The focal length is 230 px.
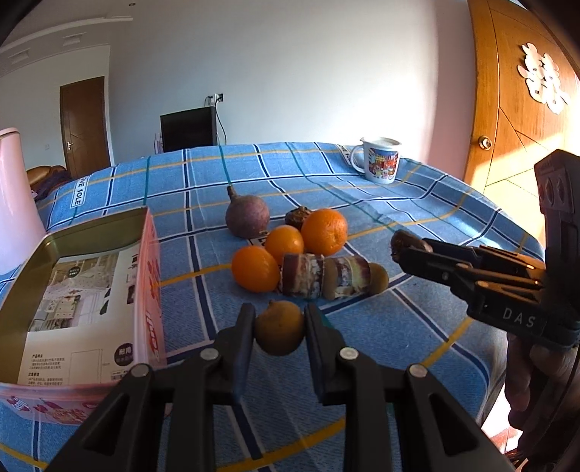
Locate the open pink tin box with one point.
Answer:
[149,288]

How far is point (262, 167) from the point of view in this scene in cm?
45.4

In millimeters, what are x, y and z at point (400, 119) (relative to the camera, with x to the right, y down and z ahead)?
(571, -607, 988)

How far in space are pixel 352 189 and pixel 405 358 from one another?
34.4 cm

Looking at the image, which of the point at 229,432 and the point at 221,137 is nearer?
the point at 229,432

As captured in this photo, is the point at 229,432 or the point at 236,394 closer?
the point at 236,394

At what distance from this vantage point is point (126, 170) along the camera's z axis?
0.36 metres

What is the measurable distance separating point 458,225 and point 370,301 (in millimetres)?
287

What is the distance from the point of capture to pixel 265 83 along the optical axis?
1.28 m

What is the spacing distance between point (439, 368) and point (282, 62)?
1.58 metres

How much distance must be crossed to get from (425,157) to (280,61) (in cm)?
103.2

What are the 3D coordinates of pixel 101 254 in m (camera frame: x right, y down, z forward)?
(-0.218, 0.017, 0.201)

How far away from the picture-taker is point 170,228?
259mm

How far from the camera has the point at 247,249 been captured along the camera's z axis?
0.18 m

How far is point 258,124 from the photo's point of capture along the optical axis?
1.45m

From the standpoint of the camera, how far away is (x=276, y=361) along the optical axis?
0.411ft

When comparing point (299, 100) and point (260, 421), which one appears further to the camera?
point (299, 100)

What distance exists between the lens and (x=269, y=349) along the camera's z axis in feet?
0.33
